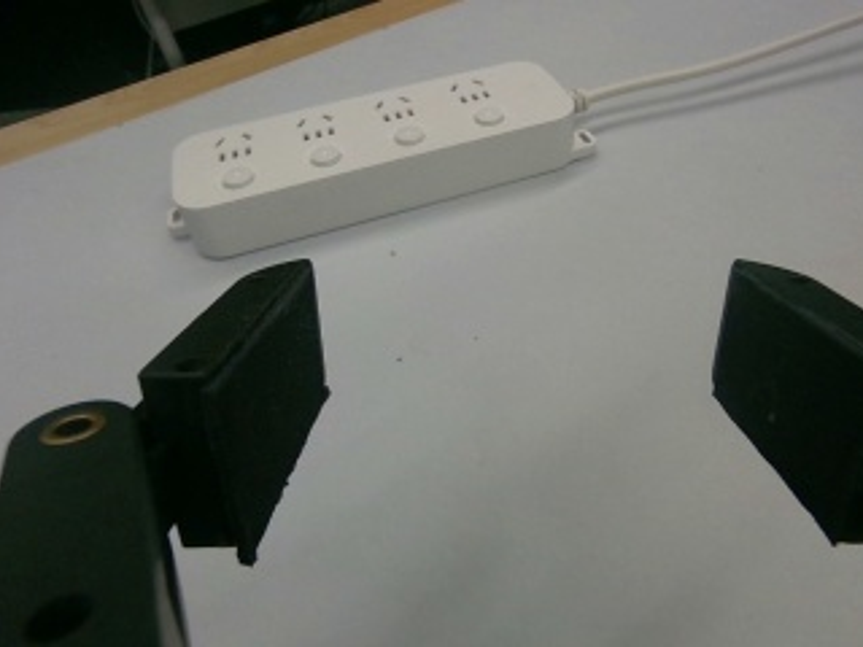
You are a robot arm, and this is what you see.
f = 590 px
Please, the length of the strip? I need it in metres.
=> 0.197 m
In this picture, how far from the camera is the strip? I need it in metres.
=> 0.286 m
